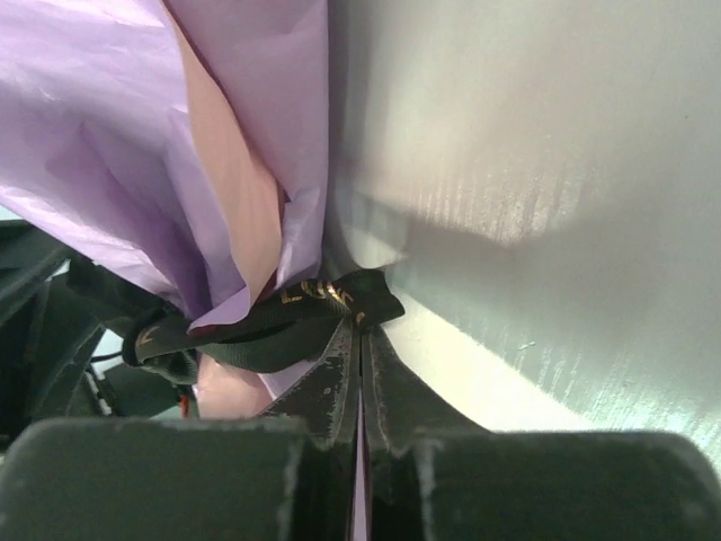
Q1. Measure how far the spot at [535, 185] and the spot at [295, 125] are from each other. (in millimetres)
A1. 73

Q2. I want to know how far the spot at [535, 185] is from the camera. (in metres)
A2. 0.106

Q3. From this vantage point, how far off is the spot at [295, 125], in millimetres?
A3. 144

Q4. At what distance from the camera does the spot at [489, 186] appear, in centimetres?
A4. 11.6

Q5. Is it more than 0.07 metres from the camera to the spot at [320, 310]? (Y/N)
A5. Y.

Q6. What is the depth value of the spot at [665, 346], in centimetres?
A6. 9.5

